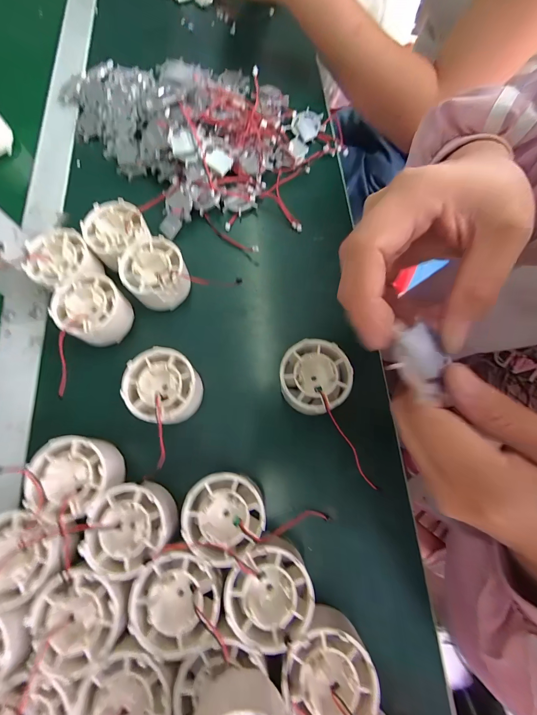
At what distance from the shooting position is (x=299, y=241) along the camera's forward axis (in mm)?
300

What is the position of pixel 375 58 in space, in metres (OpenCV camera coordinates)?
(0.117, -0.326, 0.326)

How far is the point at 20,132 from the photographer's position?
1.741 meters

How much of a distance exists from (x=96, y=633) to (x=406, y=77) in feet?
1.834

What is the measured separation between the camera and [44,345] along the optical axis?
10.59 inches

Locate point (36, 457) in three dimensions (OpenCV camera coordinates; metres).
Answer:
(-0.157, 0.068, 0.202)

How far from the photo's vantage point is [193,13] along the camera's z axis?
0.423 meters

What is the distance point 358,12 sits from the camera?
307 mm

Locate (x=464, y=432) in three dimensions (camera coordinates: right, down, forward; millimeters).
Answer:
(83, 32, 126)

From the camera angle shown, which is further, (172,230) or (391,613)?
(172,230)

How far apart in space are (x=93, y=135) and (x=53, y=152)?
0.051m

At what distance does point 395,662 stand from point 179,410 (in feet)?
0.730

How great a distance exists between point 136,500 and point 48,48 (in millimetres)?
2464

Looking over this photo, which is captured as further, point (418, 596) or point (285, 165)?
point (285, 165)

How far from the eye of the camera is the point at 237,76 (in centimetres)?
37.2

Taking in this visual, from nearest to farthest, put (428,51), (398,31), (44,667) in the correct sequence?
(44,667) < (428,51) < (398,31)

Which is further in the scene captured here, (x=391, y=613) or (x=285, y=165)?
(x=285, y=165)

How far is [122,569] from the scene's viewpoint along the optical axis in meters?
0.184

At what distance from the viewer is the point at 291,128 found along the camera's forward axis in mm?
338

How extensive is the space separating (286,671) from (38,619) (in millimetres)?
147

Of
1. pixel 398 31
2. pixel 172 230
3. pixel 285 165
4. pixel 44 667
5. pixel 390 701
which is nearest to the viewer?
pixel 44 667

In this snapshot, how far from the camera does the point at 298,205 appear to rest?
0.311 m

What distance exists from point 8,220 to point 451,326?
0.331m
